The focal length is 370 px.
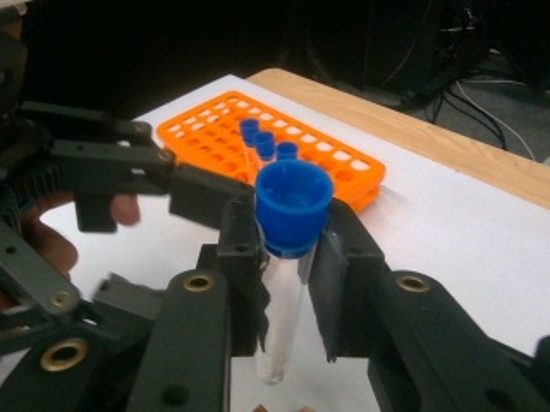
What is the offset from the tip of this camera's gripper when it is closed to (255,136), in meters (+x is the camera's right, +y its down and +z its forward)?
(-0.016, -0.062, 0.173)

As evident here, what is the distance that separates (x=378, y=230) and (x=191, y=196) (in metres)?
0.238

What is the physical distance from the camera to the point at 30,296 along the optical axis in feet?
0.317

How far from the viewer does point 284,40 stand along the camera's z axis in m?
1.561

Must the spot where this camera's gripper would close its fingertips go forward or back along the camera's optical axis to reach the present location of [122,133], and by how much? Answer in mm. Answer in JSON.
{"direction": "forward", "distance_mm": 64}

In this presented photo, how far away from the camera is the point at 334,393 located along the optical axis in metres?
0.256

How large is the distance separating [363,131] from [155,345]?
1.511 ft

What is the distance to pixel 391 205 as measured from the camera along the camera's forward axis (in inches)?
15.08

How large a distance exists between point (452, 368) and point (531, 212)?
1.248 feet

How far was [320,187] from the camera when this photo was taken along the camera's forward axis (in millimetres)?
78

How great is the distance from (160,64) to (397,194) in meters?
0.999

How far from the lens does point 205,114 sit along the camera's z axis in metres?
0.458

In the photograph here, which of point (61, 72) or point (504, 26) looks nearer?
point (61, 72)

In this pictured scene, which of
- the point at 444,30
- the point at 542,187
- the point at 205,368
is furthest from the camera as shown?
the point at 444,30

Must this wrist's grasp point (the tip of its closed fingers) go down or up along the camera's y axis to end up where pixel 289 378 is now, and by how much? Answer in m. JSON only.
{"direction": "down", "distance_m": 0.114}

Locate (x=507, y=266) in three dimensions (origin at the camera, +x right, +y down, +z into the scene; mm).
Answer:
(192, 51, 323)

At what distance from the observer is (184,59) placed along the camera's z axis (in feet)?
4.022

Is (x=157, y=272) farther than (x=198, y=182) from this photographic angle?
Yes

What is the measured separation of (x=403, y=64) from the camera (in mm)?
1491

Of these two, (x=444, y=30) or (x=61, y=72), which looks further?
(x=444, y=30)

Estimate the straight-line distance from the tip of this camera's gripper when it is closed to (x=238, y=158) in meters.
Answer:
0.275

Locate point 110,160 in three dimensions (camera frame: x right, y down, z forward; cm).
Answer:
(-6.5, -1.8, 14.4)

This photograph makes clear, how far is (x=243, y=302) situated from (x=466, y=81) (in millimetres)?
2063

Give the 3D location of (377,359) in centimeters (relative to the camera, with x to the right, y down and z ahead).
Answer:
(2.1, 3.2, 7.8)

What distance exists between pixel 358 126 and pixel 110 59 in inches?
31.23

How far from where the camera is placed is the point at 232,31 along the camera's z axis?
136.0 cm

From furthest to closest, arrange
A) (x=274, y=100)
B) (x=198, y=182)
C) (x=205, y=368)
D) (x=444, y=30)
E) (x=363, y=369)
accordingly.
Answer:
(x=444, y=30)
(x=274, y=100)
(x=363, y=369)
(x=198, y=182)
(x=205, y=368)
